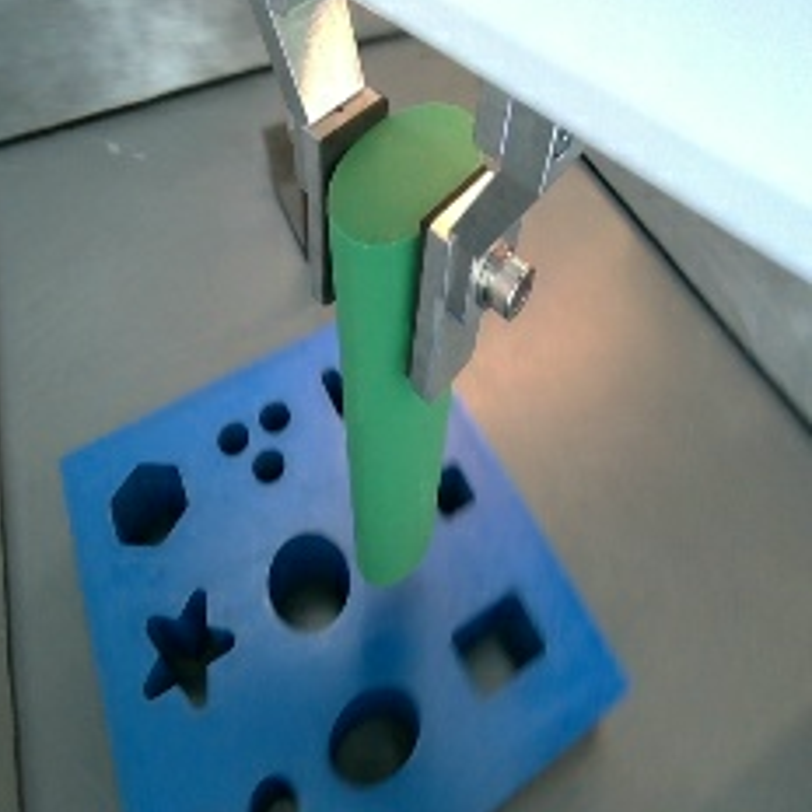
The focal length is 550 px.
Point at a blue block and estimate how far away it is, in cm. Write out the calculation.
Location: (257, 687)
Opposite edges: (109, 729), (531, 518)
Size in pixels = √((531 - 109)² + (729 - 518)²) = 472 px
Actual size ≈ 22.8 cm
Depth = focal length · actual size / size in pixels = 550 · 22.8 / 472 = 26.6 cm
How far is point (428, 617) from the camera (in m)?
0.28
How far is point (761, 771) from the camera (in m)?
0.29
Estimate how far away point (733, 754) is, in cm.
29.7
